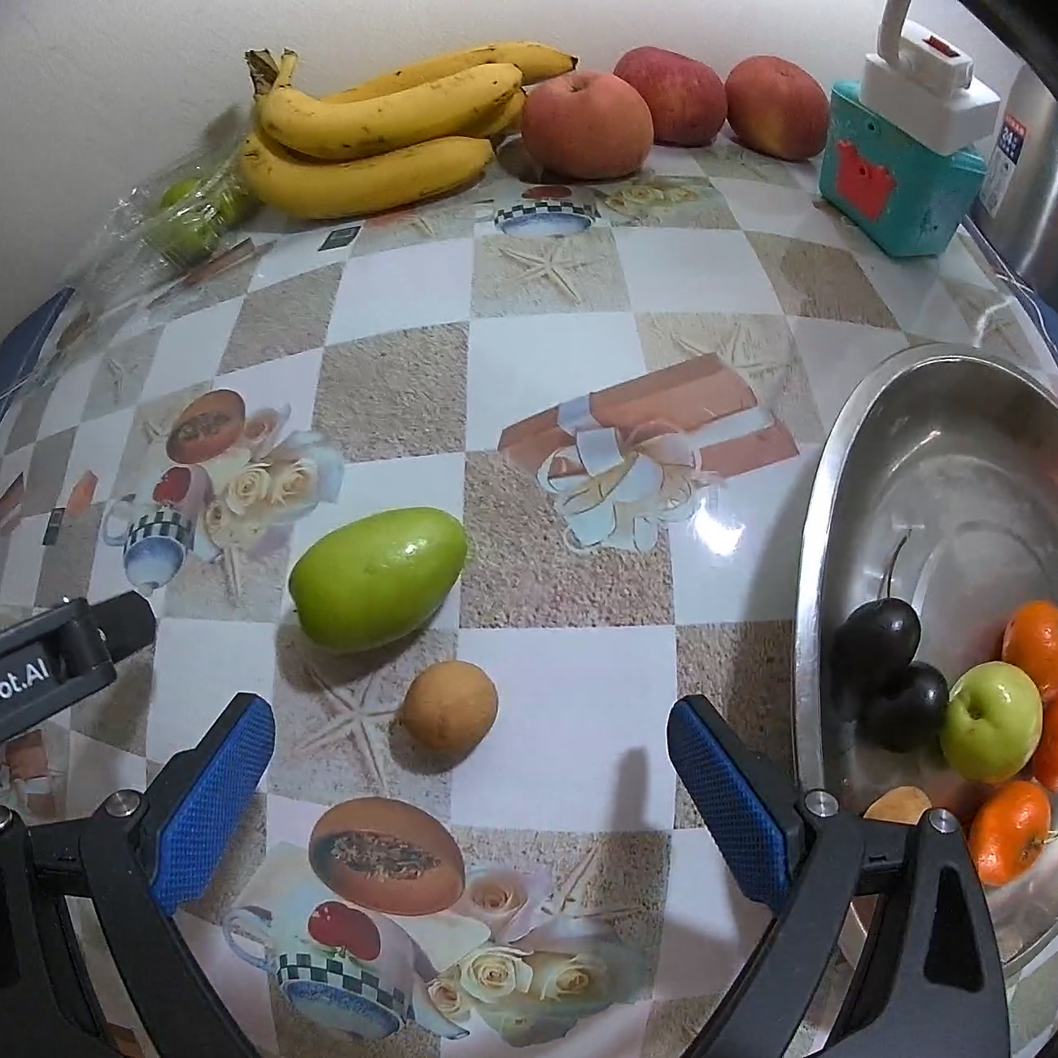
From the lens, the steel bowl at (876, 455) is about 0.122m away.
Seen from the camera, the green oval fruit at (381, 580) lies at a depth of 0.132m.
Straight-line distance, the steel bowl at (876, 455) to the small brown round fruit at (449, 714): 0.159m.
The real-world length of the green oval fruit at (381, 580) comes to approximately 0.052m.
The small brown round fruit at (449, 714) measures 0.025m across.
